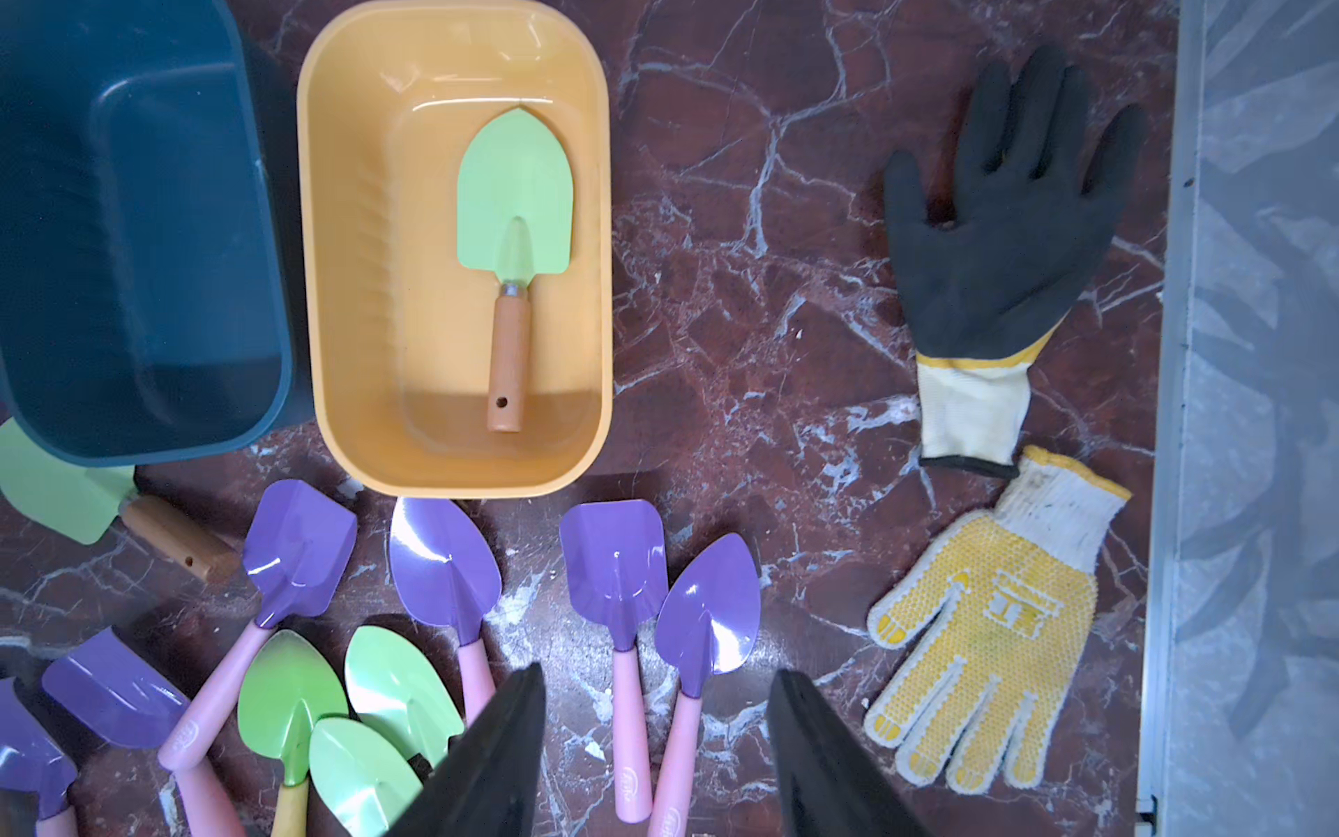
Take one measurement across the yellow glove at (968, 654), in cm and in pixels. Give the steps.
True size ≈ 23.5 cm
Opposite edges: (926, 784), (1036, 448)
Apparent size = √((1036 − 926)² + (784 − 448)²) = 354 px
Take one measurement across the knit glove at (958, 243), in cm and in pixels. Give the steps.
True size ≈ 12.6 cm
Opposite edges: (885, 213), (1080, 293)
Apparent size = √((1080 − 885)² + (293 − 213)²) = 211 px
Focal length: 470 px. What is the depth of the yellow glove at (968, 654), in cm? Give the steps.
Distance = focal length × true size ÷ apparent size = 470 × 23.5 ÷ 354 = 31.2 cm
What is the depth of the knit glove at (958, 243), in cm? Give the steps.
Distance = focal length × true size ÷ apparent size = 470 × 12.6 ÷ 211 = 28.1 cm
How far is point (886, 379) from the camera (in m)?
0.32
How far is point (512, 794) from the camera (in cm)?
7.8
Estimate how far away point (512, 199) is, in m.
0.31
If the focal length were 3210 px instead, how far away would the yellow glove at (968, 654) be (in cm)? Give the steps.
Distance = focal length × true size ÷ apparent size = 3210 × 23.5 ÷ 354 = 213.1 cm
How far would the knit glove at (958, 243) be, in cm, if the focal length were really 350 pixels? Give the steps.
Distance = focal length × true size ÷ apparent size = 350 × 12.6 ÷ 211 = 20.9 cm
